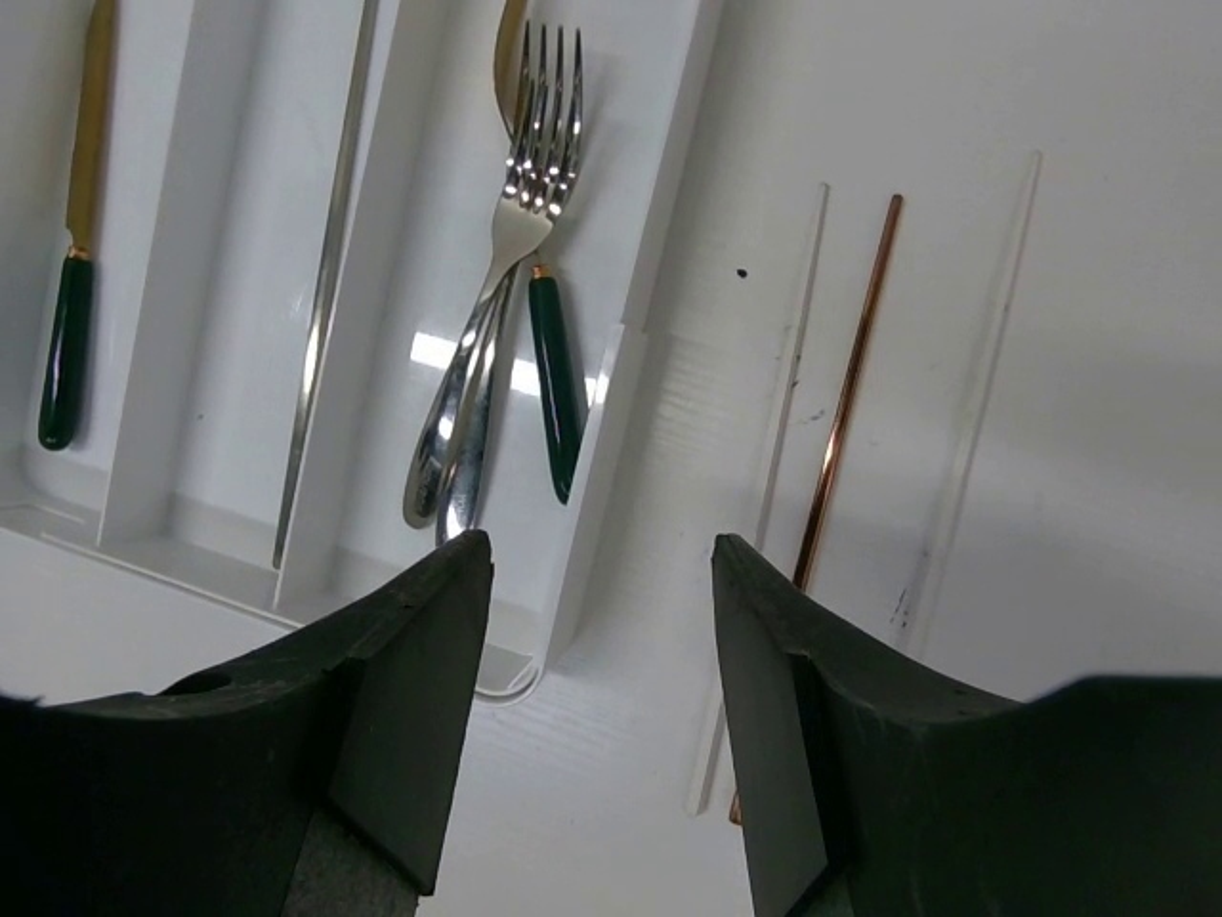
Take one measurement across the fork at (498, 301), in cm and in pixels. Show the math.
Real size ~ 18.2 cm
Edge pixels: (437, 534), (564, 54)
Apparent size = sqrt((564 - 437)**2 + (534 - 54)**2) = 497 px
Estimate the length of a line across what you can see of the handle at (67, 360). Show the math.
Real size ~ 8.3 cm
Edge pixels: (55, 450), (83, 256)
Apparent size = sqrt((83 - 55)**2 + (450 - 256)**2) = 196 px
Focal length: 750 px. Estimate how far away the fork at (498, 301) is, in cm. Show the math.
Distance from the camera = focal length * real size / apparent size = 750 * 18.2 / 497 = 27.5 cm
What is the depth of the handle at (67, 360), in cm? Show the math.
Distance from the camera = focal length * real size / apparent size = 750 * 8.3 / 196 = 31.8 cm
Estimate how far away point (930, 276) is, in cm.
25.1
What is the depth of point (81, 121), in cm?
30.7
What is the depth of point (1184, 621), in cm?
24.1
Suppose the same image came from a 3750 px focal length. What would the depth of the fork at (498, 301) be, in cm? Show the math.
Distance from the camera = focal length * real size / apparent size = 3750 * 18.2 / 497 = 137.3 cm
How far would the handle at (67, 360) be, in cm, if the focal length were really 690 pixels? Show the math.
Distance from the camera = focal length * real size / apparent size = 690 * 8.3 / 196 = 29.2 cm
